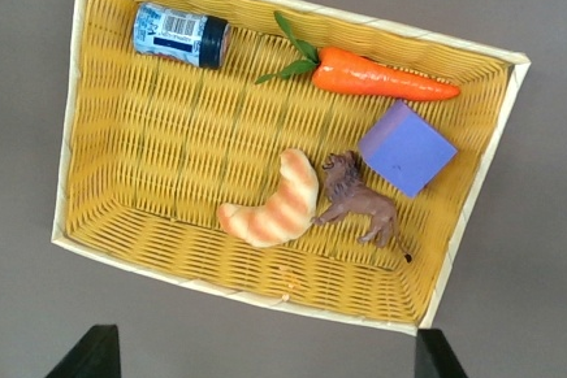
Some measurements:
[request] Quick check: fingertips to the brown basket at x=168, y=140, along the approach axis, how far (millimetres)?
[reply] 365 millimeters
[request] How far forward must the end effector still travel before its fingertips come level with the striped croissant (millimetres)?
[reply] 338 millimeters
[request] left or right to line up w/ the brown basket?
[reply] left
